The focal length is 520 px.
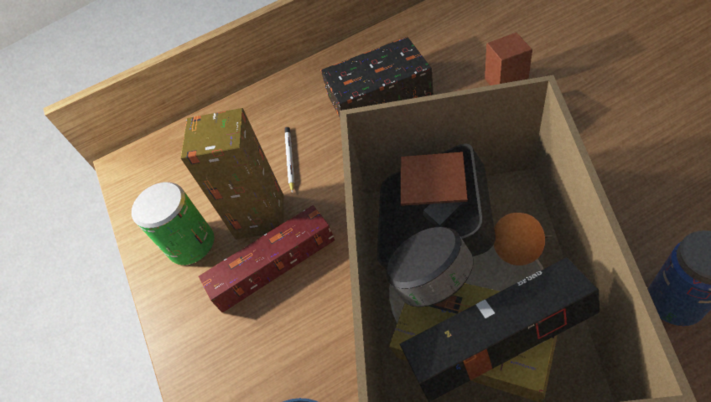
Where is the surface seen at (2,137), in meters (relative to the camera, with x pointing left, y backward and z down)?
(1.498, -2.198, -0.268)

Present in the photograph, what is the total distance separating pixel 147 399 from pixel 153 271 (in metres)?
0.845

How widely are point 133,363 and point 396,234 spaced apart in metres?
1.159

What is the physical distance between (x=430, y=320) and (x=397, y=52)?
49.0 centimetres

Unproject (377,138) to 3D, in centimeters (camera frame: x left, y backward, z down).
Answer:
(-2.9, -67.7, -8.2)

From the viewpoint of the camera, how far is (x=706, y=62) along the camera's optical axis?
0.815 metres

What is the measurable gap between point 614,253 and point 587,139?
324 millimetres

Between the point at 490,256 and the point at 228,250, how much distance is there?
1.216 feet

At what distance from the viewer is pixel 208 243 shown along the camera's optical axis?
0.750 meters

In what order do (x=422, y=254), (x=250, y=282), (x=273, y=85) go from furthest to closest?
(x=273, y=85) → (x=250, y=282) → (x=422, y=254)

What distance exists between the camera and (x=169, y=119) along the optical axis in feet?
3.101

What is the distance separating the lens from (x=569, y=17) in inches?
36.62

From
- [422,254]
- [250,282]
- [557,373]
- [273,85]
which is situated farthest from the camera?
[273,85]

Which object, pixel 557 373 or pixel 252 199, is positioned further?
pixel 252 199

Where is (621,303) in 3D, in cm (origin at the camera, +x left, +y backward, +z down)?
(-25.3, -49.4, 9.8)

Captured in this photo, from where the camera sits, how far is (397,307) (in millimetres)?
614

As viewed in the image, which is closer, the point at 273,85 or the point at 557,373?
the point at 557,373

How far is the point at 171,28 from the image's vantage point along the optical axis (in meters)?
2.467

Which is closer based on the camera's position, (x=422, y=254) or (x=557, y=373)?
(x=422, y=254)

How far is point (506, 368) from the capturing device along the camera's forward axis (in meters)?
0.492

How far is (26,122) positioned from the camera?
2.231 metres

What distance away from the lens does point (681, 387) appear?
1.322 feet

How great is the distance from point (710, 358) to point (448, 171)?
35.1 centimetres
